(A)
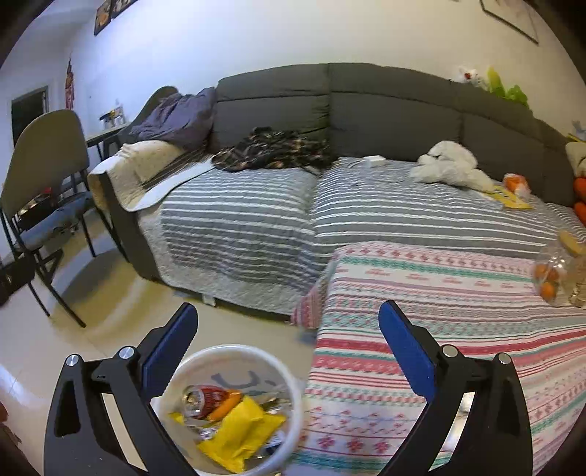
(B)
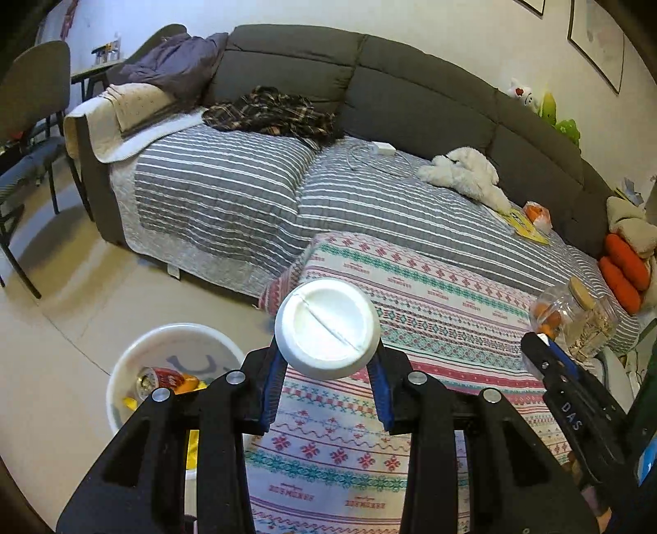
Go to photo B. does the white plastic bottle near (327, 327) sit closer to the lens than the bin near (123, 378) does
Yes
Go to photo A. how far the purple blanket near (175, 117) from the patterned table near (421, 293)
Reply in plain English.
Going straight from the purple blanket near (175, 117) to the patterned table near (421, 293) covers 40.2 inches.
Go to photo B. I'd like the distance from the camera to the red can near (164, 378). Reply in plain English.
From where the picture was taken, the red can near (164, 378) is about 9.1 inches away.
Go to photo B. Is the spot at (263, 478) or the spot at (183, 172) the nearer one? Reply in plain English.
Comparing the spot at (263, 478) with the spot at (183, 172), the nearer to the camera is the spot at (263, 478).
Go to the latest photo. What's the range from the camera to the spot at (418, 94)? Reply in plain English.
Seen from the camera, the spot at (418, 94) lies at a depth of 27.3 inches.
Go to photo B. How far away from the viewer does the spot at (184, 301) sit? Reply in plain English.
The camera is separated from the spot at (184, 301) by 24.1 inches.
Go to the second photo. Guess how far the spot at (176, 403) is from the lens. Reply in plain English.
The camera sees the spot at (176, 403) at a depth of 2.6 inches.
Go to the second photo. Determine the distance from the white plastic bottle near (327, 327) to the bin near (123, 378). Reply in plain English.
The real-world distance between the white plastic bottle near (327, 327) and the bin near (123, 378) is approximately 11.2 inches.
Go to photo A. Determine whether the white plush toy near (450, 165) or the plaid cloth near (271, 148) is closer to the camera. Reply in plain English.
Checking the white plush toy near (450, 165) against the plaid cloth near (271, 148), the one with less depth is the white plush toy.
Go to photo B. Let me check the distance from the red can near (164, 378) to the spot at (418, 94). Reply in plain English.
The vector from the red can near (164, 378) to the spot at (418, 94) has a length of 39.7 inches.
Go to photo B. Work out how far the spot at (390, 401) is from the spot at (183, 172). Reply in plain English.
A string stretched from the spot at (390, 401) to the spot at (183, 172) would measure 21.2 inches.
